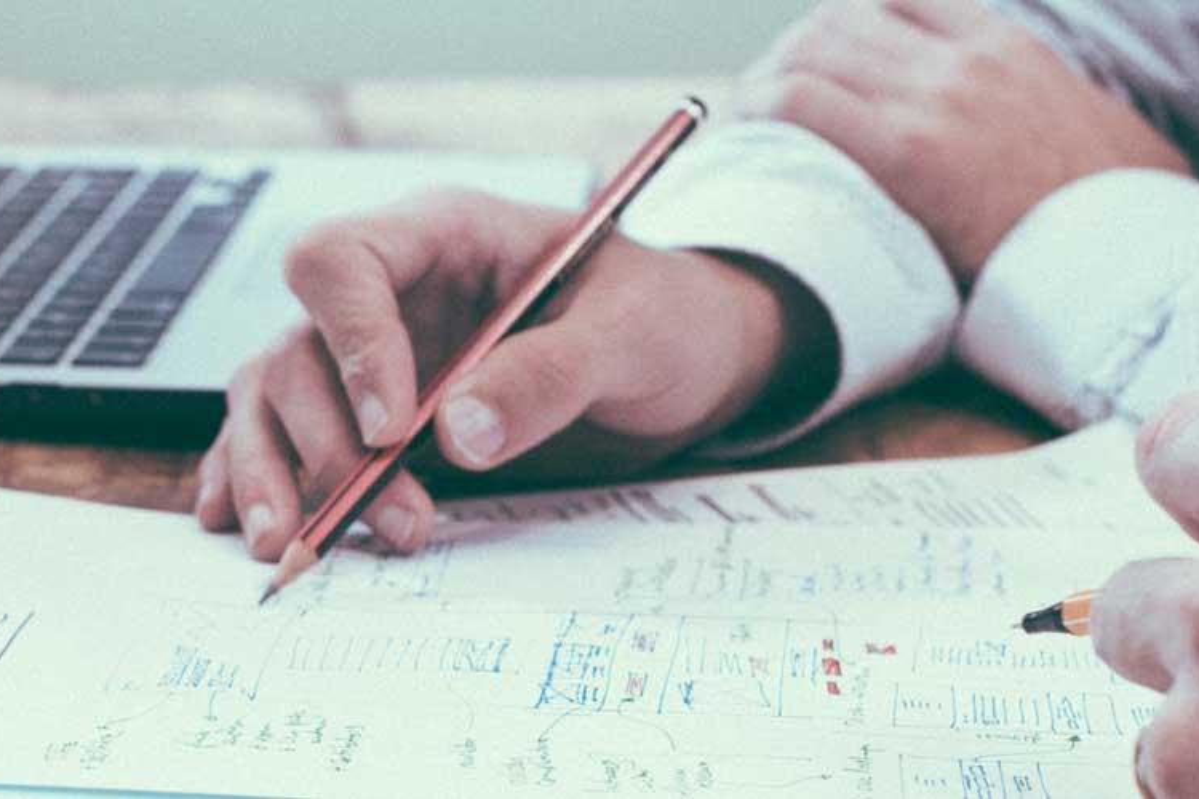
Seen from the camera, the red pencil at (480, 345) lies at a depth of 66.1 cm.
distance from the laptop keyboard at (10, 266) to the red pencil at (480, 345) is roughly 24.3 cm
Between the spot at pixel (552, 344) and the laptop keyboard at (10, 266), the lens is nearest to the spot at pixel (552, 344).
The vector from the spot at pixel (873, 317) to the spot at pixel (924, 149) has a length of 10.2 cm.
